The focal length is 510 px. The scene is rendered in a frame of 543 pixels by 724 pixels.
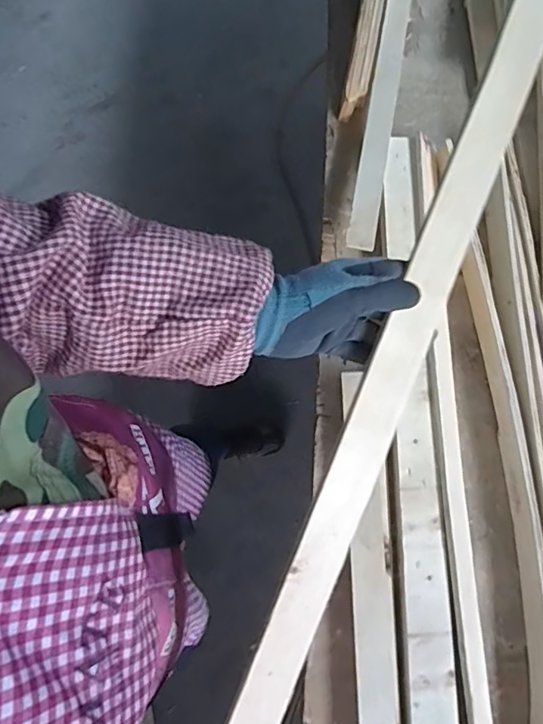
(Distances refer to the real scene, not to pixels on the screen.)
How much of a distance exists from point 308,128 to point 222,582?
119.0cm

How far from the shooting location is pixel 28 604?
22.6 centimetres

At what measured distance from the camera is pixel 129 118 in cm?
144.5

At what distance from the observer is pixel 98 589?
0.262 meters

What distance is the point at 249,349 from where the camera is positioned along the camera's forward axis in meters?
0.342

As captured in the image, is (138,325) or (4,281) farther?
(138,325)

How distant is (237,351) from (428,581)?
390 millimetres

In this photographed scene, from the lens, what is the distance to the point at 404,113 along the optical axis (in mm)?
742

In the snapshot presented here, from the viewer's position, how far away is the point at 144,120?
144.0 centimetres

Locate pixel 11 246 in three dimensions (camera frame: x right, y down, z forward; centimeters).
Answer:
(-14.1, -6.4, 28.5)

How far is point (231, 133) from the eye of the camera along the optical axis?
1405 millimetres

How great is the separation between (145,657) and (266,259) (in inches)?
9.83

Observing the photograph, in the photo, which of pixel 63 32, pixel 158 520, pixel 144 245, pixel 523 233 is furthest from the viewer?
pixel 63 32

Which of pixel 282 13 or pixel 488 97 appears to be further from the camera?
pixel 282 13

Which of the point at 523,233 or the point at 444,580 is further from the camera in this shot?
the point at 523,233

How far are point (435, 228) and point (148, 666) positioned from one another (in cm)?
36.2

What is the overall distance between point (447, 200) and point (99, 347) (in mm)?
288

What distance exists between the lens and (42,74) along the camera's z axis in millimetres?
1464

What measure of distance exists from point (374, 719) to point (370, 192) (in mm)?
617

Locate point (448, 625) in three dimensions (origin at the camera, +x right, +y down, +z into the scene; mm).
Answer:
(194, 284, 547)

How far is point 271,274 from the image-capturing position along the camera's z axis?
336 mm

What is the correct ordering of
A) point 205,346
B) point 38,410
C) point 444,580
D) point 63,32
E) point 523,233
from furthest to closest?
point 63,32 > point 523,233 > point 444,580 > point 205,346 > point 38,410

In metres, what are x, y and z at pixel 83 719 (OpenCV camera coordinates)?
(-0.083, 0.160, 0.241)
